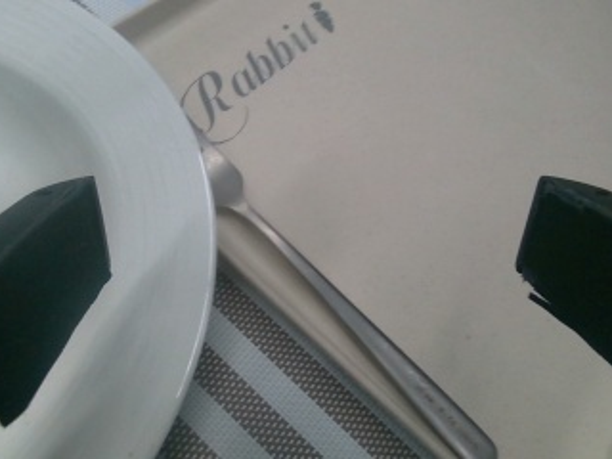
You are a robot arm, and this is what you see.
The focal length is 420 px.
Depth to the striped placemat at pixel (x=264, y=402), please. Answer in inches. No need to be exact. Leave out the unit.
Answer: 6
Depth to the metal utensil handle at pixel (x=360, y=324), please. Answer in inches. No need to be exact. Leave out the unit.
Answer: 6
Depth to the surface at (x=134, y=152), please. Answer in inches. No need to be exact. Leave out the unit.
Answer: 5
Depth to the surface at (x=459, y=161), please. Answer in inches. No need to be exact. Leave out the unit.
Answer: 8
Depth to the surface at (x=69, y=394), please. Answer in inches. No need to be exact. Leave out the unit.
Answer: 4
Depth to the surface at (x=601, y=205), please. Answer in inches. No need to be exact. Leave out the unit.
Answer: 3
